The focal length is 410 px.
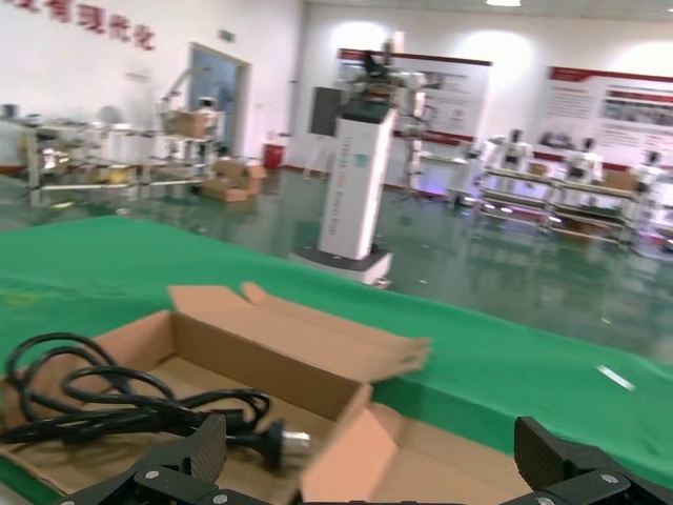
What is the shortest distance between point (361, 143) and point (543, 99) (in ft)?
15.014

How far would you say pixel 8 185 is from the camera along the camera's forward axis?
4146mm

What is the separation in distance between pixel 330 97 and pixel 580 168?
11.955ft

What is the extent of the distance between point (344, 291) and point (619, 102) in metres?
6.423

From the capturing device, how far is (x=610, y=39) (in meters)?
5.387

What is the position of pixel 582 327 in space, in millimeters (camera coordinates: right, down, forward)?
(1656, 495, 2781)

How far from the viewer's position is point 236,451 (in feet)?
1.136

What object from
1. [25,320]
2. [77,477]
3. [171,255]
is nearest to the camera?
[77,477]

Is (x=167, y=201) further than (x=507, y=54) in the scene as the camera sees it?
No

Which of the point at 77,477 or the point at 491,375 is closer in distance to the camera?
the point at 77,477

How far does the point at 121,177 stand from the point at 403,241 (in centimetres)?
306.6

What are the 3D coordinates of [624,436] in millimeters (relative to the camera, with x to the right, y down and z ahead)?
(308, 196, 440)

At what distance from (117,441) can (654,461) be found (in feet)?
1.633

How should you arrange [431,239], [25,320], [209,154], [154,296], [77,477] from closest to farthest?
[77,477] → [25,320] → [154,296] → [431,239] → [209,154]

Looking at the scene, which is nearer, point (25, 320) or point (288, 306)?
point (25, 320)

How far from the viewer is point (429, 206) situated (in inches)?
234.87

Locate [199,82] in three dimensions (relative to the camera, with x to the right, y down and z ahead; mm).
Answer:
(-1882, -2327, 5527)

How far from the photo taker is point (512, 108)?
19.307 feet

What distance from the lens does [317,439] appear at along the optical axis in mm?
379

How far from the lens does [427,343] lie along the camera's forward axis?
1.740 ft

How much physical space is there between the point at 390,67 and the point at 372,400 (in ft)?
7.944

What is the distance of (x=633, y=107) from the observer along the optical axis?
544.0cm

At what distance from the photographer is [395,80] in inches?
96.88
